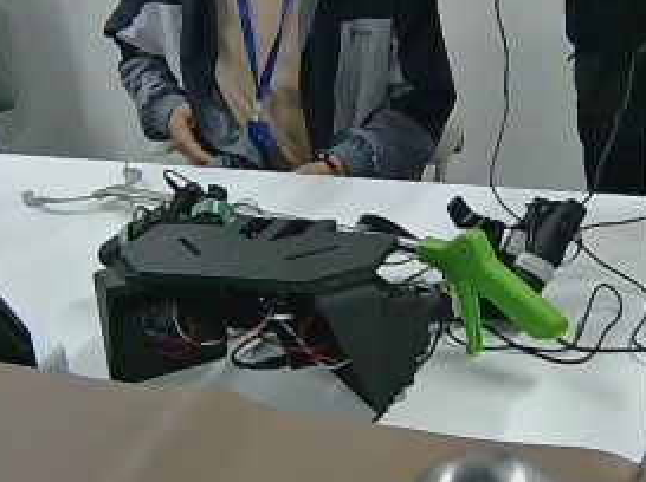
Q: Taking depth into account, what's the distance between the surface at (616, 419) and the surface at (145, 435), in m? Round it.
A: 0.39 meters
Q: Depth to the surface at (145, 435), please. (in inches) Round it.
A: 30 inches
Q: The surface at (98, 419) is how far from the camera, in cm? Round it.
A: 79 centimeters
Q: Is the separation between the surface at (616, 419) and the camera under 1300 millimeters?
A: yes
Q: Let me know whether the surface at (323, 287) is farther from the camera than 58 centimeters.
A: yes
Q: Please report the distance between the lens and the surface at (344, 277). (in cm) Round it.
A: 92 centimeters
